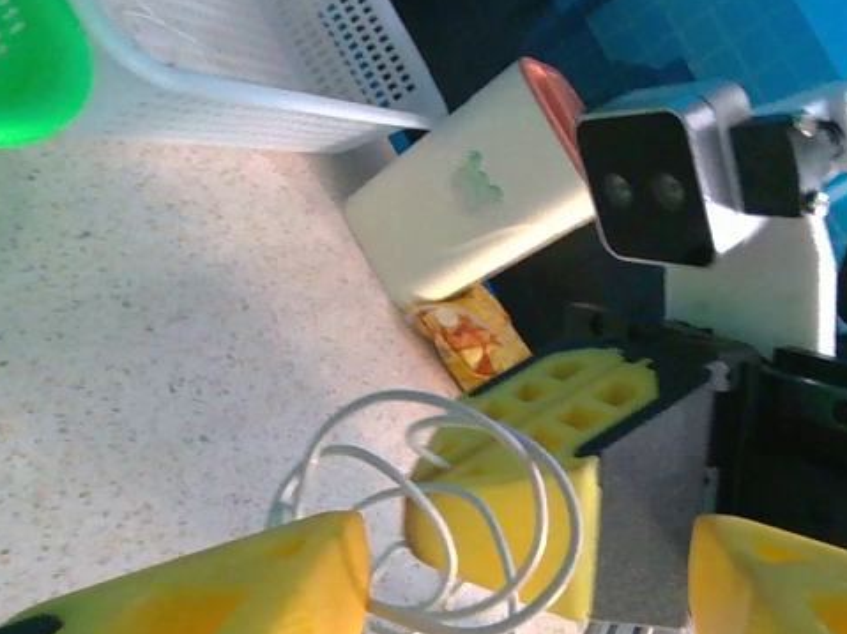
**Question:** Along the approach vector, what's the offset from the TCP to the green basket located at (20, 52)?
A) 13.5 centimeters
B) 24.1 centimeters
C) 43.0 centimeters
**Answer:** B

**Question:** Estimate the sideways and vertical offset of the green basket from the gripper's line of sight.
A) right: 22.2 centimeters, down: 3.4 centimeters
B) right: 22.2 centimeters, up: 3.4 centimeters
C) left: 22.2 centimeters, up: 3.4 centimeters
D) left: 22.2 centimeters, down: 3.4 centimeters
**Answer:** C

